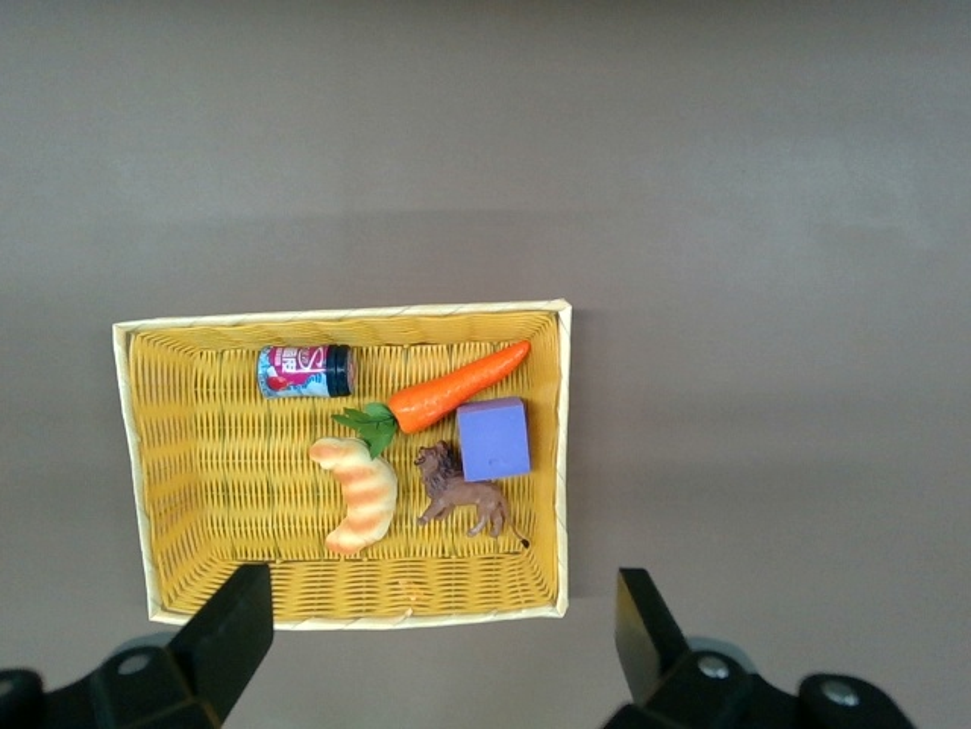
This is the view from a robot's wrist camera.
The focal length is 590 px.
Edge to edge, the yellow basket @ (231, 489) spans thirty-eight centimetres.
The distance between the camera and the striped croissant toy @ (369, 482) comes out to fifty-four centimetres.
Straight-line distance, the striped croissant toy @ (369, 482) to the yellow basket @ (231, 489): fifteen centimetres.
